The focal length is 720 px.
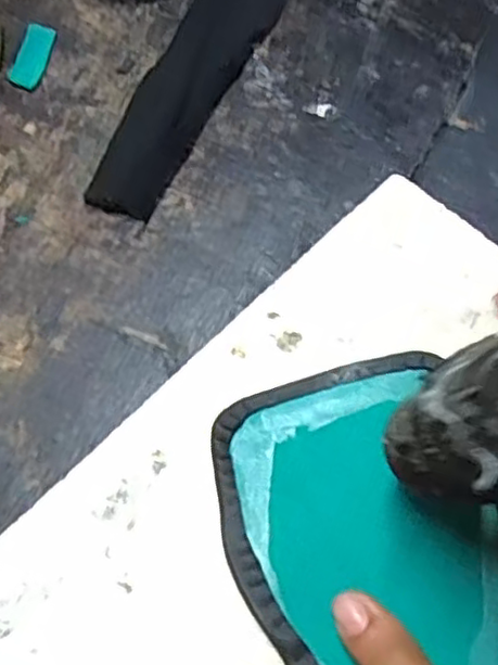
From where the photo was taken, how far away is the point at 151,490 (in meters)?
0.233

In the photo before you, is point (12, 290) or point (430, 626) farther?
point (12, 290)

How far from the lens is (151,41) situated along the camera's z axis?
13.78 inches

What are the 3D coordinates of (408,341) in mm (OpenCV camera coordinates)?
(57, 3, 254)

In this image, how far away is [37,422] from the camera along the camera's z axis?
0.889ft

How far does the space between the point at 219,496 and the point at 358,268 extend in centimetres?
9.8

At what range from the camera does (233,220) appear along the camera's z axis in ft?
1.002

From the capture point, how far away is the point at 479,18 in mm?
349

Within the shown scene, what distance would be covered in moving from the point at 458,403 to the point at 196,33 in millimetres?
263

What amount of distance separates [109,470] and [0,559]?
0.134 feet

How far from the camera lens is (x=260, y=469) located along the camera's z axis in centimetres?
23.1

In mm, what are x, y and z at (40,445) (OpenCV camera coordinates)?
(-74, 41, 267)

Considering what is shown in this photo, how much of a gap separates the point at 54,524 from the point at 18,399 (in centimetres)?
6.1

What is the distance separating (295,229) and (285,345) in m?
0.068

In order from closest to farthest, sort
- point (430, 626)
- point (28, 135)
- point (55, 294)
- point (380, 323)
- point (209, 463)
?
point (430, 626)
point (209, 463)
point (380, 323)
point (55, 294)
point (28, 135)

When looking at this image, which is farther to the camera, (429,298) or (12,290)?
(12,290)

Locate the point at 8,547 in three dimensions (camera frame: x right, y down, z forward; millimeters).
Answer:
(-74, 67, 230)

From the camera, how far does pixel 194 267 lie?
0.297 meters

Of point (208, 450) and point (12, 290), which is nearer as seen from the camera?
point (208, 450)

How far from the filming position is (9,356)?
11.15 inches

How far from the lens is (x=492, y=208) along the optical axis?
30.5cm

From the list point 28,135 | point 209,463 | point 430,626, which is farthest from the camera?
point 28,135

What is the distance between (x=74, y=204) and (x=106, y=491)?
0.434ft
